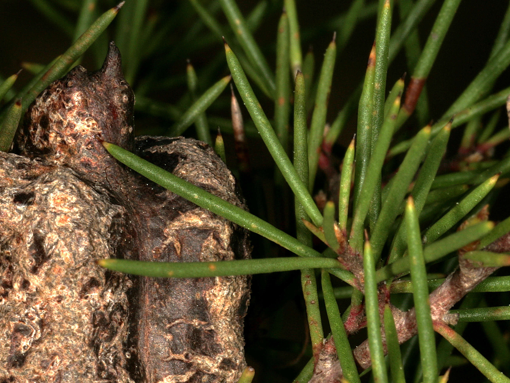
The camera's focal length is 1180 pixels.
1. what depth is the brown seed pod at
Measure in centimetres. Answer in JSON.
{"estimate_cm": 8.0}
